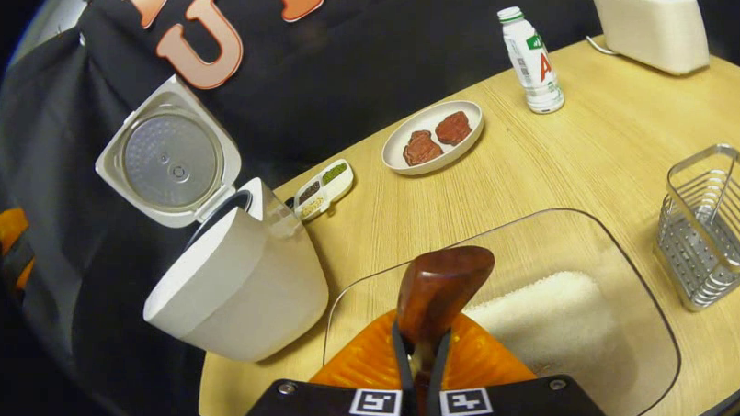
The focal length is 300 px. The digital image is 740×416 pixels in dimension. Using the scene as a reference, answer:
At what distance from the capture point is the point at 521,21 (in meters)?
0.283

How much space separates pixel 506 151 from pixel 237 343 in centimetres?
45.7

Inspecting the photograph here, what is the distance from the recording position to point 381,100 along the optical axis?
2.451ft

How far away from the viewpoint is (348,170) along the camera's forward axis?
0.612 meters

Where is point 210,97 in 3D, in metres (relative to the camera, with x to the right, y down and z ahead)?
(-0.515, -0.366, 0.766)

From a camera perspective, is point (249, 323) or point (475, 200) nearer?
point (249, 323)

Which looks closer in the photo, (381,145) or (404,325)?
(404,325)

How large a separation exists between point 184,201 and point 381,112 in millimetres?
567

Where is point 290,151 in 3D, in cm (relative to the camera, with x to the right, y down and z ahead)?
(-25.8, -20.0, 90.8)

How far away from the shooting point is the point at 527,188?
304mm

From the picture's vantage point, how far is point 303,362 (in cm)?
32.5

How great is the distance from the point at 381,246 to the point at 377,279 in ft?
0.195

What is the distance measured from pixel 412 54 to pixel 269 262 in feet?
2.090

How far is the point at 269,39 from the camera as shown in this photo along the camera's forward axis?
2.057ft

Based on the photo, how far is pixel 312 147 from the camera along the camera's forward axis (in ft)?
2.914

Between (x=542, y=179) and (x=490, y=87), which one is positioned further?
(x=490, y=87)

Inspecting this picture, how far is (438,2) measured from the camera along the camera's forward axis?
0.517m
